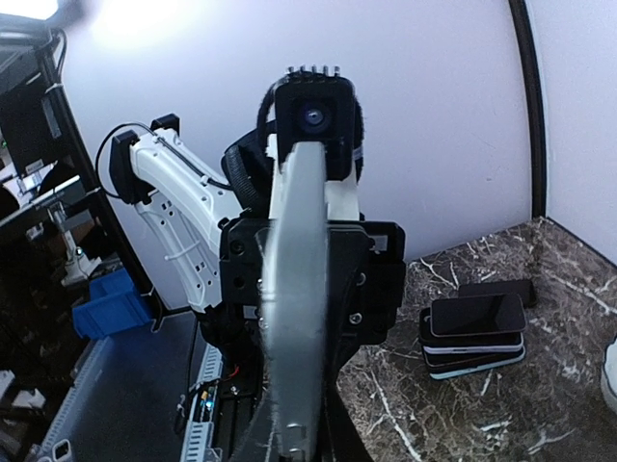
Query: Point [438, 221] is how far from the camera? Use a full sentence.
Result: From the lens, point [438, 221] is about 0.718m away.
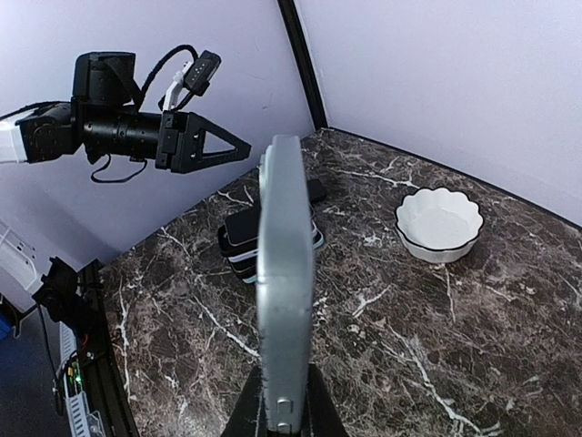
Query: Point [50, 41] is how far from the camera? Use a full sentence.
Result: From the lens, point [50, 41] is about 0.431m away.
